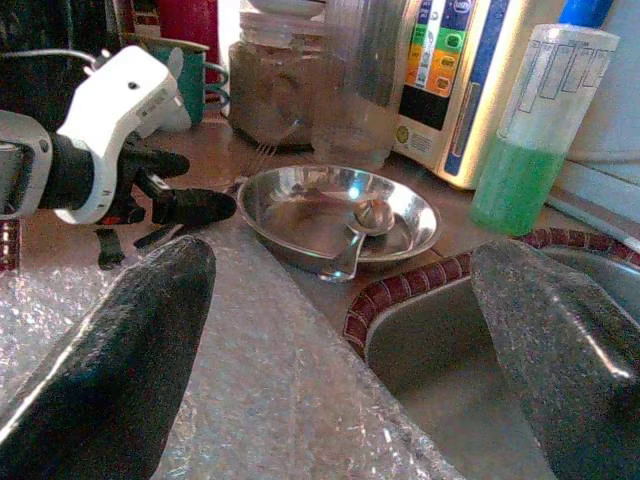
Prompt: I'm trying to figure out how much farther back pixel (469, 114) is than pixel (359, 437). Any idea? Tell me briefly.
Response: About 217 millimeters further away.

Prompt: If I drew a straight line from pixel (548, 342) to pixel (469, 114), how long would it be? Tell me briefly.
Response: approx 354 millimeters

Prompt: Which sits in front relative to the camera, pixel (430, 254) or pixel (544, 349)? Answer in a sentence.
Response: Pixel (544, 349) is closest.

Prompt: Along the viewing direction, how far away is pixel (548, 342)? Answer in a sentence.
Response: Its depth is about 70 millimeters.

